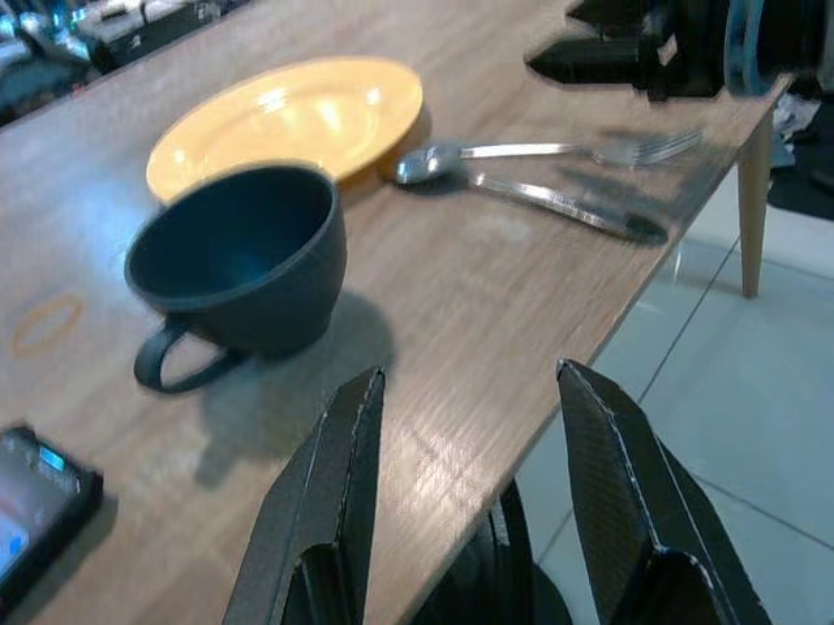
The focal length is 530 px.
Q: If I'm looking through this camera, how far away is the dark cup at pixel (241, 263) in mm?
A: about 265 millimeters
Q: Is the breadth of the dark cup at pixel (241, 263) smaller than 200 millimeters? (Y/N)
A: Y
